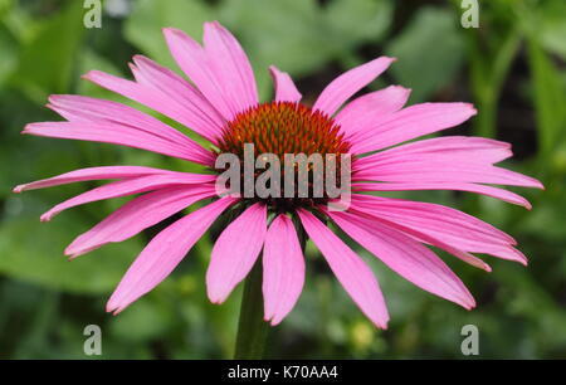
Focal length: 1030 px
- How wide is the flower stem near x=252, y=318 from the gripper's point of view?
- 0.6 cm
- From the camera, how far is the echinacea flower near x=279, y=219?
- 21.2 cm
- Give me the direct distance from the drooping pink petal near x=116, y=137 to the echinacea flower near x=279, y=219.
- 3.8 cm
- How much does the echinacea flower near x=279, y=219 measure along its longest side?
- 10.8 cm
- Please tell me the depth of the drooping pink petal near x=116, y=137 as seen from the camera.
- 21.4 cm
